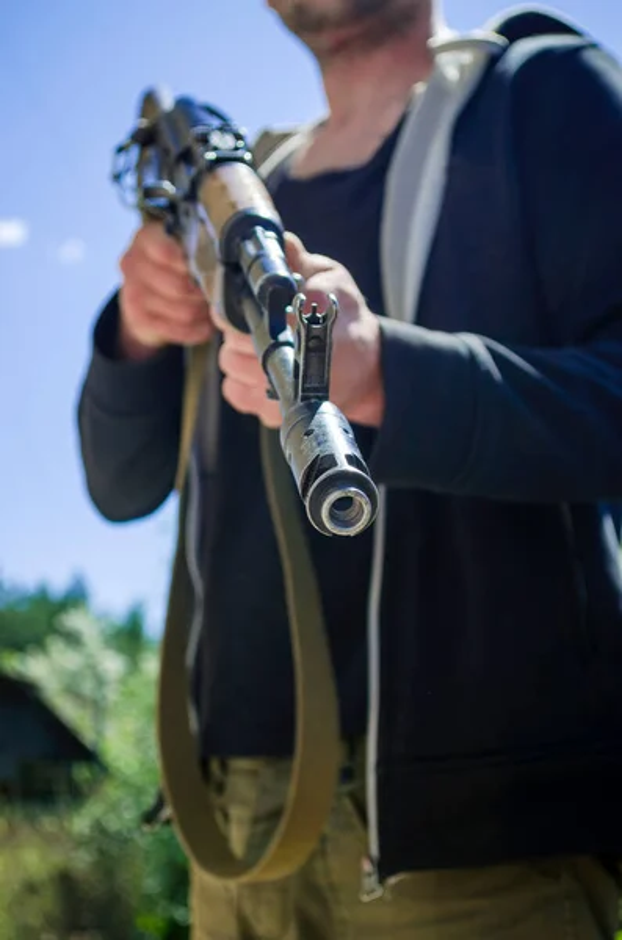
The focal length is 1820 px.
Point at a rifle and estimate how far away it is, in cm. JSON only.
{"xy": [251, 290], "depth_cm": 148.2}
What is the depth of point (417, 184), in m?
1.71
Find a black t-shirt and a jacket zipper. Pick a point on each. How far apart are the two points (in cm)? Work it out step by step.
Black t-shirt: at (342, 563), depth: about 173.9 cm
Jacket zipper: at (373, 712), depth: about 160.3 cm
Difference across the image: about 12.7 cm
Depth difference = 173.9 - 160.3 = 13.6 cm
Straight-line distance = sqrt(difference across the image^2 + depth difference^2) = sqrt(12.7^2 + 13.6^2) = 18.6 cm
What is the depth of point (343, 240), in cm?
178.5
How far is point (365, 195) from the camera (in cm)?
180.0
